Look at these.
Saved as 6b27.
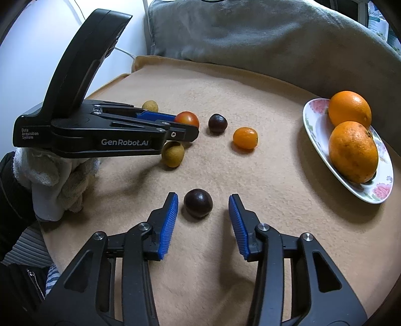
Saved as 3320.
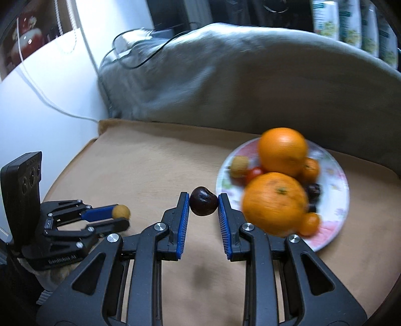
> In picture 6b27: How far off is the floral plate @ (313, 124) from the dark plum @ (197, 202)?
Going straight from the dark plum @ (197, 202) to the floral plate @ (313, 124) covers 171 mm.
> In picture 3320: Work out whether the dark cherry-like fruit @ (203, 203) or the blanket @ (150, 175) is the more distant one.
Between the blanket @ (150, 175) and the dark cherry-like fruit @ (203, 203), the one that lies farther from the camera is the blanket.
